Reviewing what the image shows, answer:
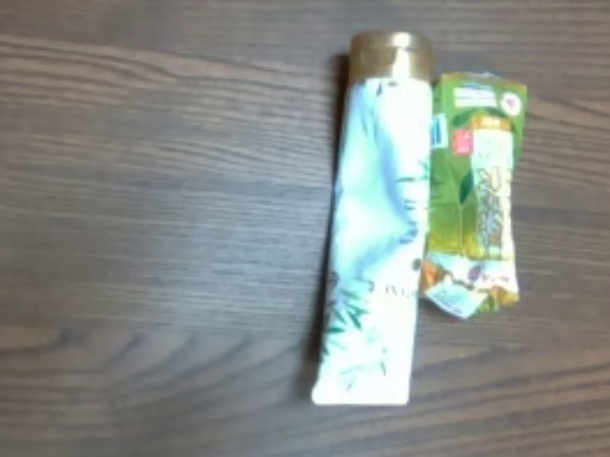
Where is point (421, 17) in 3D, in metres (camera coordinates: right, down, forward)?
(0.074, -0.133, 0.473)

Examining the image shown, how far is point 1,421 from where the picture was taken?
16.16 inches

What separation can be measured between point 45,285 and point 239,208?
116 millimetres

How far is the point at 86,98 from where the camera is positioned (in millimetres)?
433

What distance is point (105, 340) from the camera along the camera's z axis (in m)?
0.423

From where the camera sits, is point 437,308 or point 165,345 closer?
point 165,345

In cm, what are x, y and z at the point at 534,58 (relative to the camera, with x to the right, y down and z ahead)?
(15.0, -11.1, 48.4)

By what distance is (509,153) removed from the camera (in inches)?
16.72

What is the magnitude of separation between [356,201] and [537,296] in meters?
0.138

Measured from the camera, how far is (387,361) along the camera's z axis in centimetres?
41.5

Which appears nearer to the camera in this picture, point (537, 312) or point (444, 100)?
point (444, 100)

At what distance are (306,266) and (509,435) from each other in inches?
6.52

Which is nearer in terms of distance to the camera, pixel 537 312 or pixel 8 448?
pixel 8 448

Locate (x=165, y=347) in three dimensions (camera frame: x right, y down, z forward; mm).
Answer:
(-79, 68, 429)

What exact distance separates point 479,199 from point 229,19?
182mm

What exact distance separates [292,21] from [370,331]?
0.193 metres

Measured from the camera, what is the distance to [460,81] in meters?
0.433

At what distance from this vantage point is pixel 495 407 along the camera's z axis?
0.460m

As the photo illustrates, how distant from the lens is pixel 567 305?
47.4cm

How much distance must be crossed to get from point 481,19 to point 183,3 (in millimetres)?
188

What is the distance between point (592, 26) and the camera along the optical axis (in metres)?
0.494
